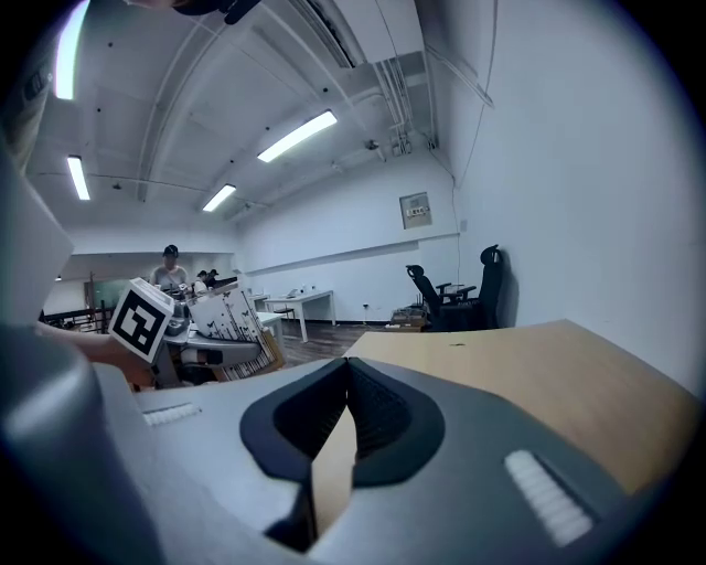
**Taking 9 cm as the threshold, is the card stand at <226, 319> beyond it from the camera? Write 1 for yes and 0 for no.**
1

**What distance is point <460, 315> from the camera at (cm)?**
106.2 cm

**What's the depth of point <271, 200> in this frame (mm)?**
3311 mm

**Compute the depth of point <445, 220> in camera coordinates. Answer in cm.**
215.0 cm

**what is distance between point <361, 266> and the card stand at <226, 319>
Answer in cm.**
271.0 cm

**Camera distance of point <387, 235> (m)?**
2.558 m

